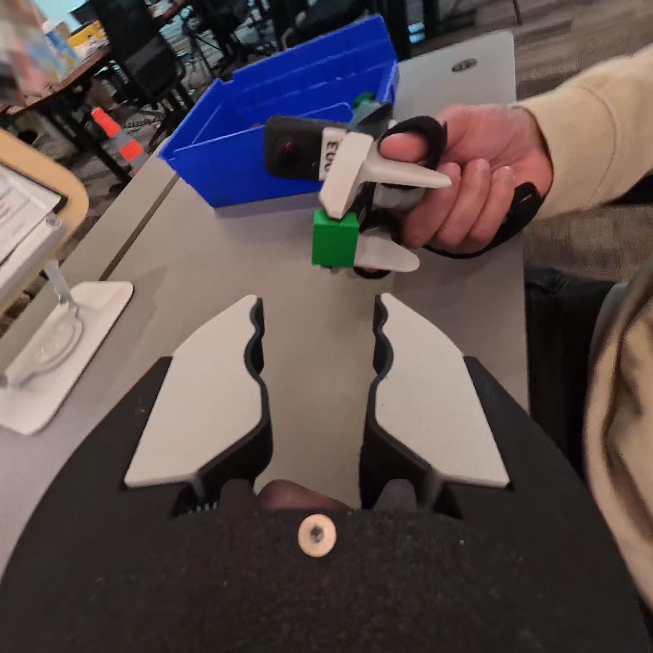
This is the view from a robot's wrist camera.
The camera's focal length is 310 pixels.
Is the spot at pixel (x=574, y=225) less than 54cm from the camera? -> No.
What's the camera depth reading for the white stand at pixel (x=61, y=350)? -> The white stand at pixel (x=61, y=350) sits about 41.8cm away.
Figure out the depth difference between the spot at pixel (x=76, y=441) and the closer cream sleeve at pixel (x=608, y=127) -> Depth difference is 12.3cm.
Are the camera and the grey worktop at pixel (x=208, y=255) more than 60cm apart? -> No.
So how far is the spot at pixel (x=105, y=369) from the white stand at pixel (x=61, y=350)? -> Straight line: 9.8cm.
